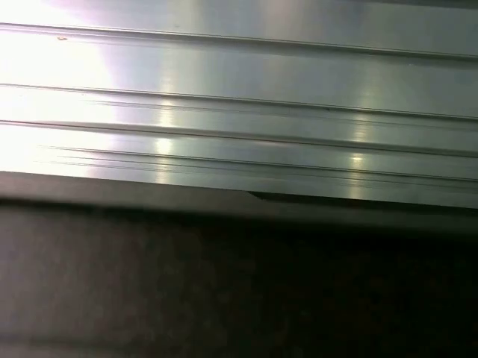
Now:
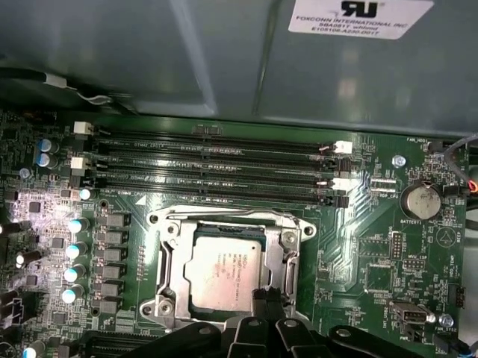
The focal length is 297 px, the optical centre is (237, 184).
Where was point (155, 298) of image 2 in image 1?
out of view
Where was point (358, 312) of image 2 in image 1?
out of view
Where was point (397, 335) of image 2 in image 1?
out of view
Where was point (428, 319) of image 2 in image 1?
out of view
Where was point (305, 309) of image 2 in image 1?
out of view
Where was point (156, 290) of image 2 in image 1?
out of view
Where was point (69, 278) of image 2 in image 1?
out of view
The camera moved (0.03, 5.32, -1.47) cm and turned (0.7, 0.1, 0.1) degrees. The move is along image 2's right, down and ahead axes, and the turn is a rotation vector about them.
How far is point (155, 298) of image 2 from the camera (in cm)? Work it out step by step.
Match in image 1: out of view, so can't triangulate
Depth by eye ≈ 17.5 cm
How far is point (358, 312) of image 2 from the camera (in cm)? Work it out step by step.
Match in image 1: out of view, so can't triangulate
Depth by eye ≈ 17.8 cm
